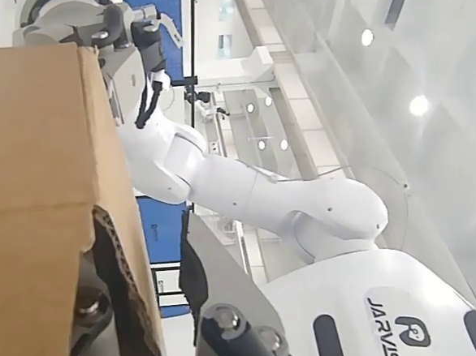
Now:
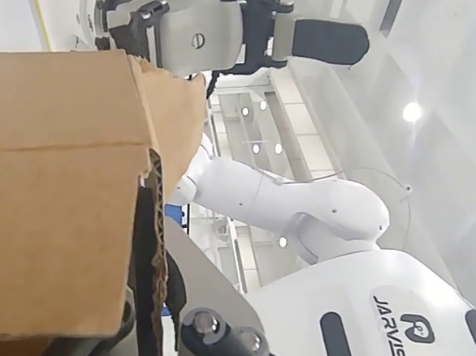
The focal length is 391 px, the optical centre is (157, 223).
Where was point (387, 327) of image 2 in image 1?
[380, 330]
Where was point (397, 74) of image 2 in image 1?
[403, 67]
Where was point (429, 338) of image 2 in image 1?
[425, 341]
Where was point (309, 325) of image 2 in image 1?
[302, 327]
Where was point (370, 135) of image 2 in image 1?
[377, 130]
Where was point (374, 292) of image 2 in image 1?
[369, 294]
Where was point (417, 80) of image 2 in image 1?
[424, 73]
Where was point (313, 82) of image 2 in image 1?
[319, 77]
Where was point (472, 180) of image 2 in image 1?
out of view
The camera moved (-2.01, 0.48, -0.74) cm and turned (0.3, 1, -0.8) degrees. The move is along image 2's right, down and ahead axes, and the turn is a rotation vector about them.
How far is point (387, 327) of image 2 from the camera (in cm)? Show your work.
Match in image 1: (380, 330)
Lens distortion: too large to triangulate
Depth by eye ~ 38.3 cm
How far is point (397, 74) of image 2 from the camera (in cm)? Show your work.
Match in image 1: (403, 67)
Lens distortion: too large to triangulate
Depth by eye ~ 466.6 cm
